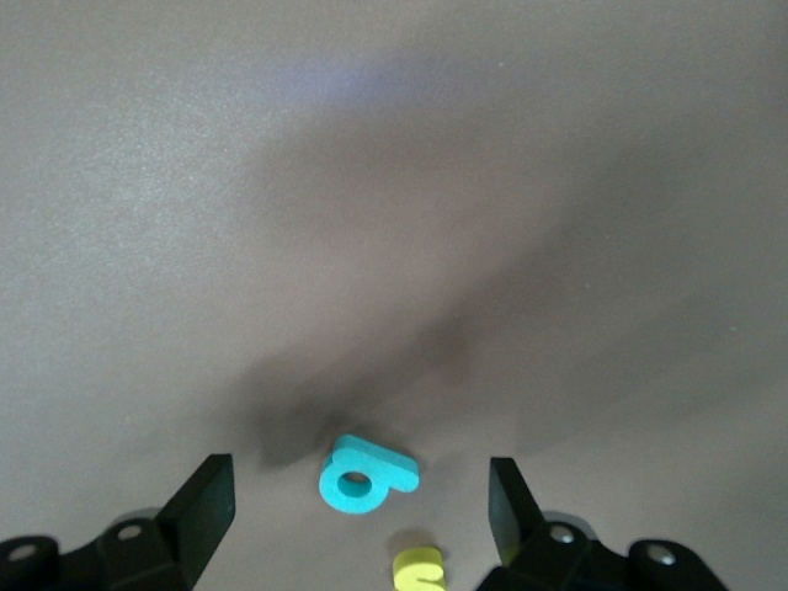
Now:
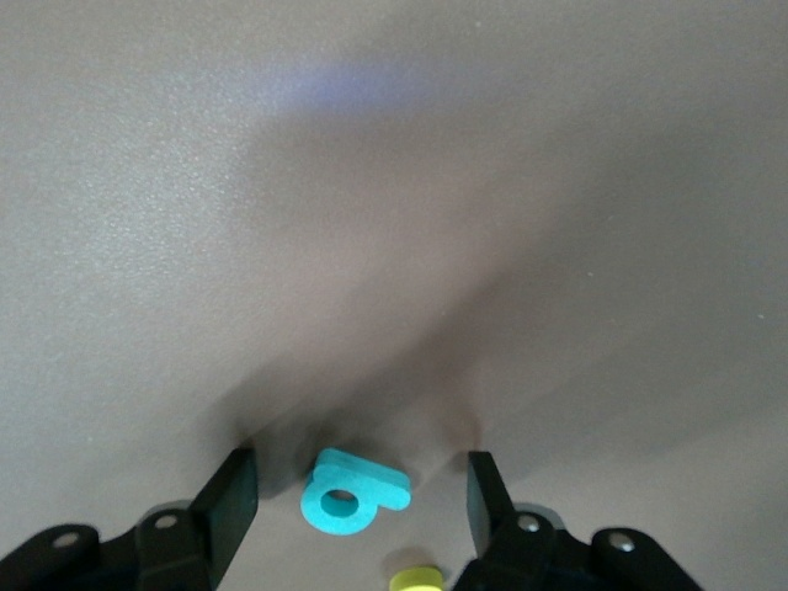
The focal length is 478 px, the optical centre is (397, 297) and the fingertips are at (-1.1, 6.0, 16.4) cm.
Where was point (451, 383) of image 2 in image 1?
[457, 377]
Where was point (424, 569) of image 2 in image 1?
[425, 549]
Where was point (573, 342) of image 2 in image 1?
[568, 342]
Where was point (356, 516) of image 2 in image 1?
[369, 497]
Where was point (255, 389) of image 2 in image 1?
[263, 378]
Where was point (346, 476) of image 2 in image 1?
[362, 460]
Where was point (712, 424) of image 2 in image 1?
[692, 416]
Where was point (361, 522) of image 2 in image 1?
[373, 502]
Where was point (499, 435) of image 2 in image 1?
[500, 425]
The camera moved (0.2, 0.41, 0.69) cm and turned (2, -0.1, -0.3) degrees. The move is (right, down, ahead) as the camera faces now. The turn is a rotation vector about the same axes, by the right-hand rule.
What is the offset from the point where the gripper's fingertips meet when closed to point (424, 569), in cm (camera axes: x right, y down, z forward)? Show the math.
Match in image 1: (425, 549)
Lens distortion: small
With the camera's turn undone = (425, 549) rotated by (-2, 0.1, 0.3) degrees = (425, 571)
Parallax in y = 571 - 569 = 2 px, too small to triangulate
Depth by eye ≈ 16.5 cm
Right of the camera = (x - centre x) * depth / focal length = (424 - 397) * 16.5 / 478 = 0.9 cm
Down from the camera = (y - centre y) * depth / focal length = (569 - 297) * 16.5 / 478 = 9.4 cm
From the fingertips = (right, down, depth) - fingertips = (0.9, 9.4, 16.5) - (-1.1, 6.0, 16.4) = (2.0, 3.4, 0.1) cm
Between the fingers? no
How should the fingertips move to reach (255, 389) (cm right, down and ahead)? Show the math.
Match in image 1: (263, 378)
Lens distortion: small
With the camera's turn undone = (263, 378) rotated by (-2, 0.1, 0.3) degrees = (263, 395)
Parallax in x = 263 - 255 = 8 px, too small to triangulate
Depth by eye ≈ 14.4 cm
Right of the camera = (x - centre x) * depth / focal length = (255 - 397) * 14.4 / 478 = -4.3 cm
Down from the camera = (y - centre y) * depth / focal length = (389 - 297) * 14.4 / 478 = 2.8 cm
From the fingertips = (right, down, depth) - fingertips = (-4.3, 2.8, 14.4) - (-1.1, 6.0, 16.4) = (-3.2, -3.2, -2.0) cm
Between the fingers? no
